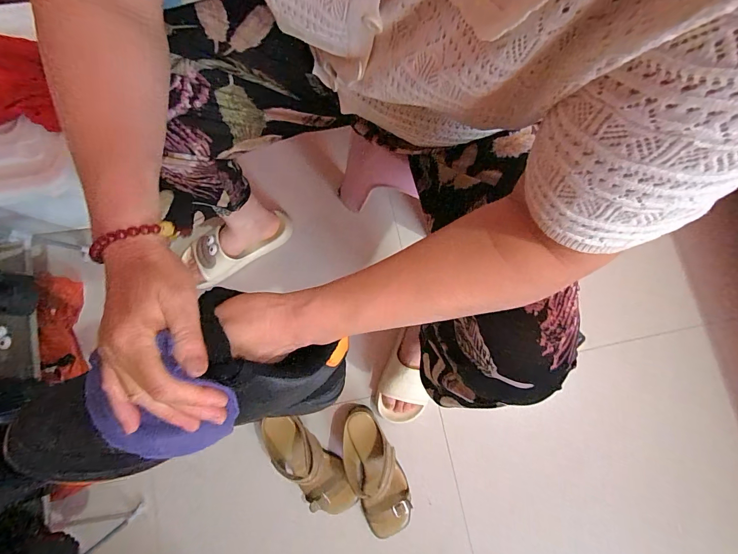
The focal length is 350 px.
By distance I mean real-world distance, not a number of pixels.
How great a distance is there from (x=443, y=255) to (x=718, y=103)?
0.529 feet

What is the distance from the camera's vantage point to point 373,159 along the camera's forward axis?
62.4 cm

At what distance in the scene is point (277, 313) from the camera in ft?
0.911

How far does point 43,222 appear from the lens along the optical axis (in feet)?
2.229

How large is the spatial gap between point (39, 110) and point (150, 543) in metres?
0.781

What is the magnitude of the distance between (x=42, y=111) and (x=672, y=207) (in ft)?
2.512

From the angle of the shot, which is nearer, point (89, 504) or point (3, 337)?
point (3, 337)

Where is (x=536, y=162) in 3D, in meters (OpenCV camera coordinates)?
(0.099, -0.068, 0.210)

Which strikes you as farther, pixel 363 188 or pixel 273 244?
pixel 273 244

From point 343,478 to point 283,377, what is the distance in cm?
51.1

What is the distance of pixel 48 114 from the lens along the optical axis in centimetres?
52.0

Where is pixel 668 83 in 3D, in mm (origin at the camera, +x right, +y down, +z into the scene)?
(108, -70, 129)

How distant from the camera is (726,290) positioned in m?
0.793

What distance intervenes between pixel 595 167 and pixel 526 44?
0.218ft

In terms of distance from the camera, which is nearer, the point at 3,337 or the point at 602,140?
the point at 602,140

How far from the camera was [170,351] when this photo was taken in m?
0.237

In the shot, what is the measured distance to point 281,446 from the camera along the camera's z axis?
0.692 meters

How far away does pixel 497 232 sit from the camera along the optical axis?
0.254m

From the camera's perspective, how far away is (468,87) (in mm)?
211

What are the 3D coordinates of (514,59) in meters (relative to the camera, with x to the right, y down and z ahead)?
(0.071, -0.107, 0.172)

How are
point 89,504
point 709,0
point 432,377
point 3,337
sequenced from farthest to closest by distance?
point 89,504 → point 3,337 → point 432,377 → point 709,0

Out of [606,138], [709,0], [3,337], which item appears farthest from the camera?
[3,337]

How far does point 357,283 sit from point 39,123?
0.605 metres
